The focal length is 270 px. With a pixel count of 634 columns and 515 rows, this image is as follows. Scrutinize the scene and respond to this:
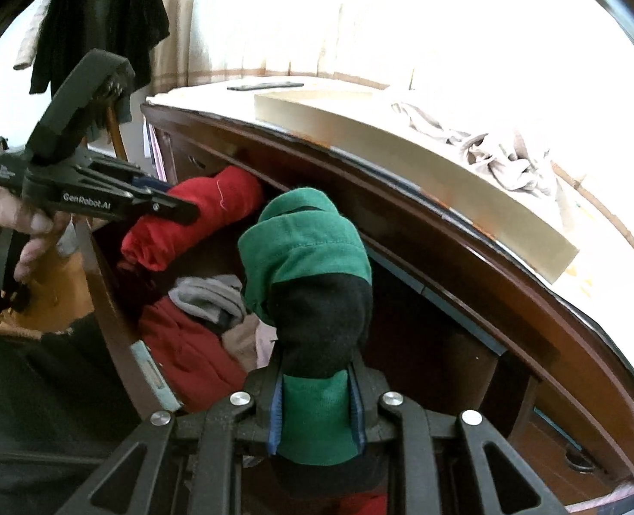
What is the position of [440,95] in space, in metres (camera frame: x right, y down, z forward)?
(0.140, -0.189, 0.238)

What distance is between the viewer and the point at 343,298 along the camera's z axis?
0.089 metres

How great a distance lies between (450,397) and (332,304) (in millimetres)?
173

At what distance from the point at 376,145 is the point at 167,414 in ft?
0.562

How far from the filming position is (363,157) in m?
0.167

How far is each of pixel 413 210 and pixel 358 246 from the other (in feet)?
0.218

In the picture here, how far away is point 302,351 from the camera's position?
0.085 m

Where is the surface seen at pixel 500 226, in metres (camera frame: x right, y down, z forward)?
(0.099, -0.019, 0.118)

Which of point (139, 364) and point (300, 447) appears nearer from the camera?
point (300, 447)

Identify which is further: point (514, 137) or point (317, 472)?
point (514, 137)

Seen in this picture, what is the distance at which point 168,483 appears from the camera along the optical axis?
0.131ft

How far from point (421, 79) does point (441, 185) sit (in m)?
0.640

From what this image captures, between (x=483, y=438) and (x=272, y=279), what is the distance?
0.085m

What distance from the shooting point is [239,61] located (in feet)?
2.766

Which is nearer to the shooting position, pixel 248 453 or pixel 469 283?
pixel 248 453

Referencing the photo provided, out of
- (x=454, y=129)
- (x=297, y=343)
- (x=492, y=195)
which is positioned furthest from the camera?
(x=454, y=129)

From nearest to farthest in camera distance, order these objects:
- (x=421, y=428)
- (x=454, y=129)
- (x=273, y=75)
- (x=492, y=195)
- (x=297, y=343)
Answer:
(x=421, y=428) < (x=297, y=343) < (x=492, y=195) < (x=454, y=129) < (x=273, y=75)

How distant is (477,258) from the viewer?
4.92 inches

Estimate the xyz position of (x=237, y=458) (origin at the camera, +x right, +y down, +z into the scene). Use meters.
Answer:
(-0.021, 0.052, 0.052)

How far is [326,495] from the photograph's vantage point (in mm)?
76

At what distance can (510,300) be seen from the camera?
11.9 centimetres

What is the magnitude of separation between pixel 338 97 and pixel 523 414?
1.293 ft

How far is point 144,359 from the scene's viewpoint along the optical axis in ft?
0.345
